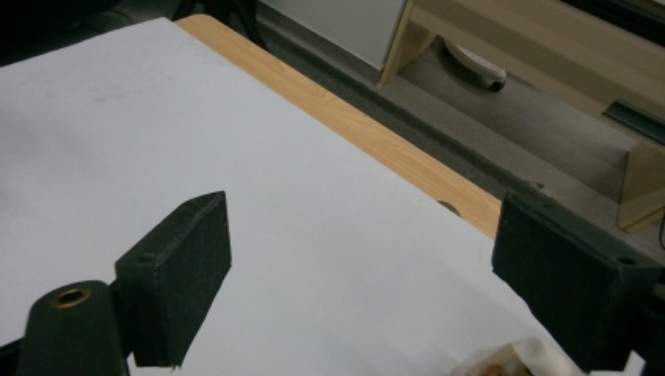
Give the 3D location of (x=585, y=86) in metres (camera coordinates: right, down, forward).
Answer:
(0.863, -0.342, 1.148)

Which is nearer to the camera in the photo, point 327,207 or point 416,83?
point 327,207

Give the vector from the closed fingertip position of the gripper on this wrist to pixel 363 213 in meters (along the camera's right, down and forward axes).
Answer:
(0.027, 0.024, 0.282)

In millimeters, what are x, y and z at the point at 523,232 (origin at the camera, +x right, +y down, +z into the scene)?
(48, 11, 85)

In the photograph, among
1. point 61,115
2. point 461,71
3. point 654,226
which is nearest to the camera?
point 61,115

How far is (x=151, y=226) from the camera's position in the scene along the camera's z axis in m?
0.34

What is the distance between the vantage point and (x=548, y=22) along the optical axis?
43.37 inches

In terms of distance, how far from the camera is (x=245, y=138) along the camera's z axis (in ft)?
1.41

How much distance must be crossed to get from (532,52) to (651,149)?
2.673 ft

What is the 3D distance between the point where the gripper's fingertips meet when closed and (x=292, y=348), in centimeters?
23.2

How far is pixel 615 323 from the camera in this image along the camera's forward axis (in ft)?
0.21

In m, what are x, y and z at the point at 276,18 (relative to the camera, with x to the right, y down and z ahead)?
(-0.272, -0.838, 1.675)

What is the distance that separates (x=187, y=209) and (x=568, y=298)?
8.9 cm

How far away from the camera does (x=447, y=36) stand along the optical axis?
1.31m

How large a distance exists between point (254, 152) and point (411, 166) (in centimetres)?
21.7

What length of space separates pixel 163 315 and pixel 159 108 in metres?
0.43

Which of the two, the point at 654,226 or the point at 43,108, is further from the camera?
the point at 654,226

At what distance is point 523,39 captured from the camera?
3.848 ft

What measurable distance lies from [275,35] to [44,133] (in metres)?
1.49

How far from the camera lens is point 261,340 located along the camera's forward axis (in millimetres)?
295

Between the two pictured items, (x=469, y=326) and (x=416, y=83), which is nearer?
(x=469, y=326)

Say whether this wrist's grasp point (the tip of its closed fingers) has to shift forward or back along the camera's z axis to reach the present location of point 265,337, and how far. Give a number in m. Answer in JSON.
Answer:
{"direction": "forward", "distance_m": 0.185}

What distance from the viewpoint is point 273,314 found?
310mm

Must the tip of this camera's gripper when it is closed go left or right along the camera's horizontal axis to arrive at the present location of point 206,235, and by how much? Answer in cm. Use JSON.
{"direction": "left", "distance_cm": 3.9}

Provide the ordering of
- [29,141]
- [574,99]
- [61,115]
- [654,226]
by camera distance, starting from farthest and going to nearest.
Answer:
[654,226] → [574,99] → [61,115] → [29,141]

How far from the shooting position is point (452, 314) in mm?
343

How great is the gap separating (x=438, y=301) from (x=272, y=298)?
0.17m
